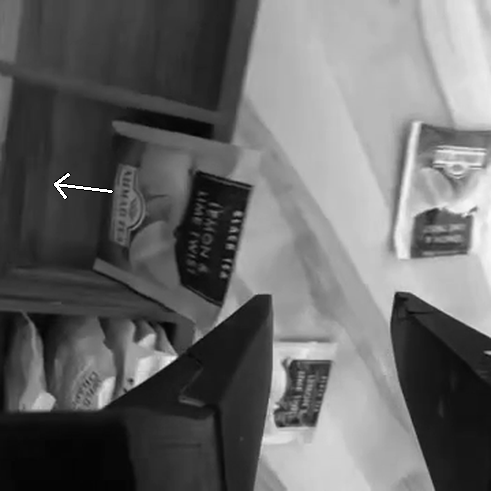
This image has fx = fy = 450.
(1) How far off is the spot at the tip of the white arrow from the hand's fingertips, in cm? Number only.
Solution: 13.9
